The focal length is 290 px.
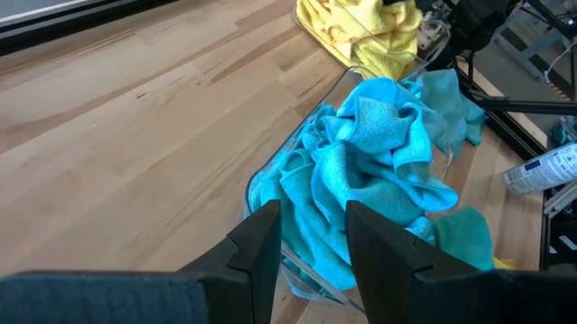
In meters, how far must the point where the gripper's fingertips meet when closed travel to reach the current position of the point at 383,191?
0.18

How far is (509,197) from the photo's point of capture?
561mm

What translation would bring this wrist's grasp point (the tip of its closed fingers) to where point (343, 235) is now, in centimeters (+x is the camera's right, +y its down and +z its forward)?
(3.9, 4.7, 16.5)

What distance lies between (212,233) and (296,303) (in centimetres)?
11.6

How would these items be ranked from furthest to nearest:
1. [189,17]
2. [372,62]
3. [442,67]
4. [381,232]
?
[442,67] > [372,62] > [189,17] > [381,232]

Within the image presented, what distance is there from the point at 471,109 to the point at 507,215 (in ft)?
0.74

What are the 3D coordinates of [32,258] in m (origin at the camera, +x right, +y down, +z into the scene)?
(-0.212, 0.077, 0.238)

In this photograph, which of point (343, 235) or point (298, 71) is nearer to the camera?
point (343, 235)

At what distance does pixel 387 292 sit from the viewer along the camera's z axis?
72 millimetres

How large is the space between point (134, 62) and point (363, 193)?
0.31m

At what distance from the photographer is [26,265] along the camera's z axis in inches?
9.23

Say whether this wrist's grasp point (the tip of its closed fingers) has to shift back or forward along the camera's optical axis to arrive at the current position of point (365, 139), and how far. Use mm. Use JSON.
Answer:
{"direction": "forward", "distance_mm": 170}

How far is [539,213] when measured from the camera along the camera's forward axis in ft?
1.90

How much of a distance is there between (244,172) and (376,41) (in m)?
0.30

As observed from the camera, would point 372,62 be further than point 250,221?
Yes

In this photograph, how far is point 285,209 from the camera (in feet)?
0.96

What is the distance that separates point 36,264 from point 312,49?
1.527 ft

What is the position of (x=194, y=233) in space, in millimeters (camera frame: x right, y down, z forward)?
(-98, 70, 298)

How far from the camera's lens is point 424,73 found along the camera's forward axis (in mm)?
568

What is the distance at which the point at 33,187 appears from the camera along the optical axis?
259 mm

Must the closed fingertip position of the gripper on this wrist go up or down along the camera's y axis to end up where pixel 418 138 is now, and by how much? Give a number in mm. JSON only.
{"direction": "up", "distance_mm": 45}

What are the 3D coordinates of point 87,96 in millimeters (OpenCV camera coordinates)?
(-221, -74, 313)

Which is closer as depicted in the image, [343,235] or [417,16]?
[343,235]

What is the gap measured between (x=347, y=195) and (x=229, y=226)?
0.14 metres

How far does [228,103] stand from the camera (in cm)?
38.7

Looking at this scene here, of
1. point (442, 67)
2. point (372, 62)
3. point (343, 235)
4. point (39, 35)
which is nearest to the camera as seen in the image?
point (343, 235)

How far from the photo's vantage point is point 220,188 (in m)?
0.33
